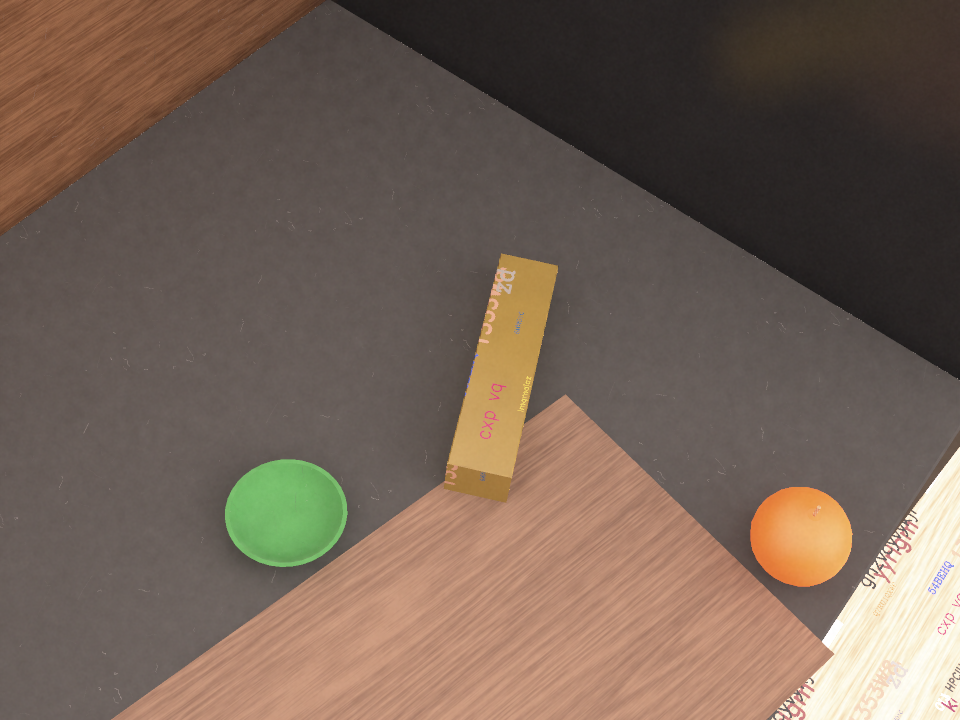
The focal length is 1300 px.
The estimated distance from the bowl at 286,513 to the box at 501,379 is 18 cm.
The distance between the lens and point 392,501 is 90 cm.
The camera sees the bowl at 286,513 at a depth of 88 cm.
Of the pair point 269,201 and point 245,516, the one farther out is point 269,201.
